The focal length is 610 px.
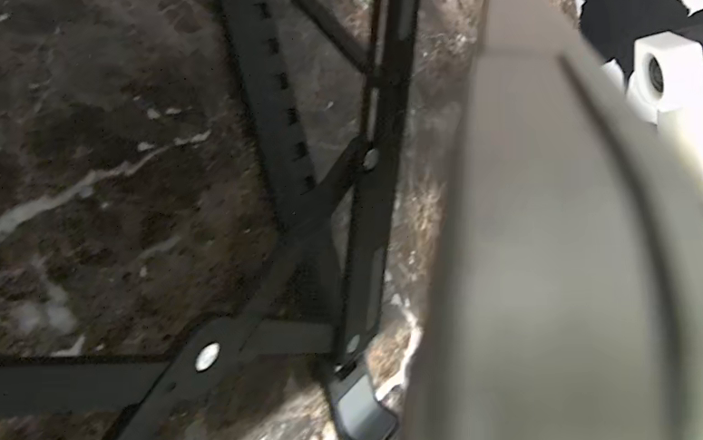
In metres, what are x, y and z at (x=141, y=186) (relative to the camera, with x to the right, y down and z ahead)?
(-0.078, -0.015, 0.266)

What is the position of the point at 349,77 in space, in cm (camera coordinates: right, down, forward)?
(0.1, -7.9, 36.0)

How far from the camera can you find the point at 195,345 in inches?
8.75

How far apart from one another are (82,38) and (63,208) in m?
0.059

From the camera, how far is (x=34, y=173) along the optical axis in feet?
0.778

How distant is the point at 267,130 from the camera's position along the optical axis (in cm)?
30.4

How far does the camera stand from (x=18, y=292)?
0.769 ft

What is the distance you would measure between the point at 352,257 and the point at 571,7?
52.0 centimetres

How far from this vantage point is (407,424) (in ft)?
0.309

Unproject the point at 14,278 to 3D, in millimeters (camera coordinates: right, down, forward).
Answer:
(-105, 16, 234)

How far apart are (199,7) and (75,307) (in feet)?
0.412

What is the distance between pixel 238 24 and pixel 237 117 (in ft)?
0.134

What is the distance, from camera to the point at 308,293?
311 mm

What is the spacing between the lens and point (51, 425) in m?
0.241

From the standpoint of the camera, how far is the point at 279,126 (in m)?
0.310

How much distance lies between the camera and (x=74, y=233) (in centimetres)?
24.7

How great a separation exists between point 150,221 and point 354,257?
0.275 ft
